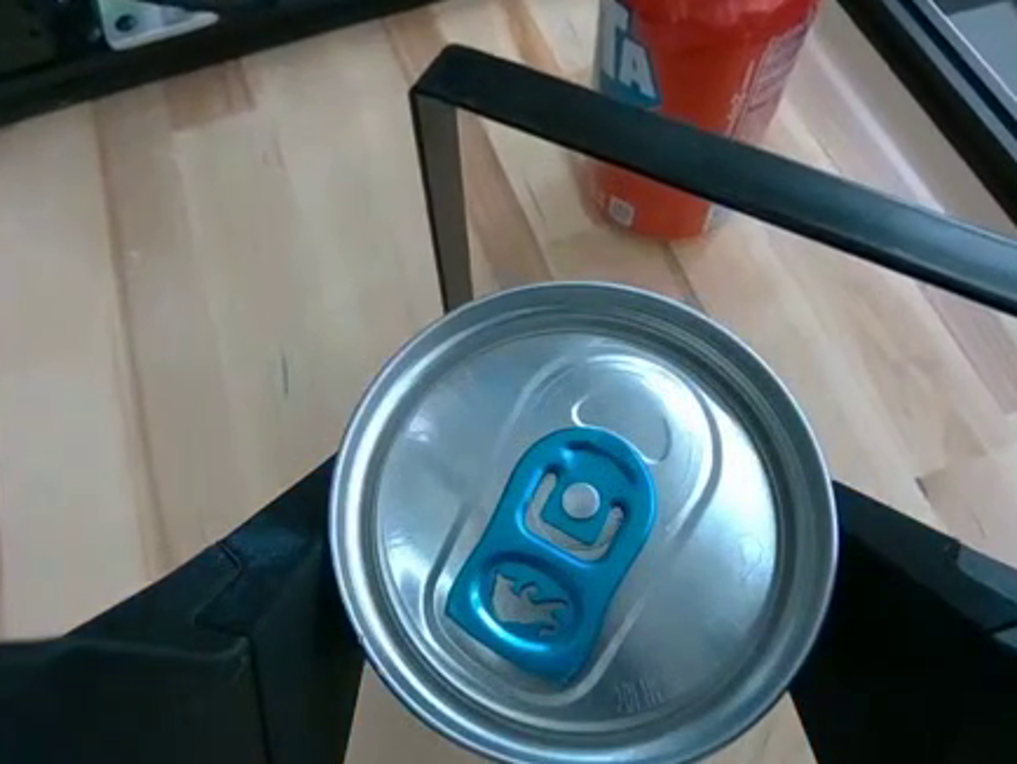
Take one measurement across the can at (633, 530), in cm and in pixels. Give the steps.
Real size ≈ 5.2 cm
Edges: (331, 530), (835, 530)
Size in pixels = 835 - 331 = 504 px
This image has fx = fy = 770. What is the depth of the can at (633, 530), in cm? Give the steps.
Distance from the camera = focal length * real size / size in pixels = 770 * 5.2 / 504 = 7.9 cm
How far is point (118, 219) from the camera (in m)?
0.326
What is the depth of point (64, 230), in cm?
32.4
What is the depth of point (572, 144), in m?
0.107
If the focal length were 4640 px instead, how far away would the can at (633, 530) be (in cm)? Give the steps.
Distance from the camera = focal length * real size / size in pixels = 4640 * 5.2 / 504 = 47.9 cm
